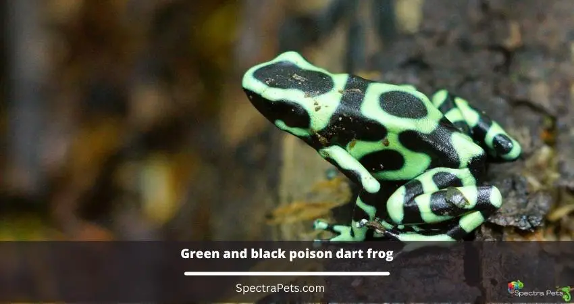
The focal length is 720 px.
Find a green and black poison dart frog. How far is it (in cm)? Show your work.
Pixel: (388, 148)
Endpoints: (246, 71), (498, 207)
Size in the image = √((498 − 246)² + (207 − 71)²) = 286 px
Actual size ≈ 3.8 cm
Distance = focal length × actual size / size in the image = 720 × 3.8 / 286 = 9.6 cm
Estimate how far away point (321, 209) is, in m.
0.112
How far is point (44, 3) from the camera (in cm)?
12.8
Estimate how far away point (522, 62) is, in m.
0.120
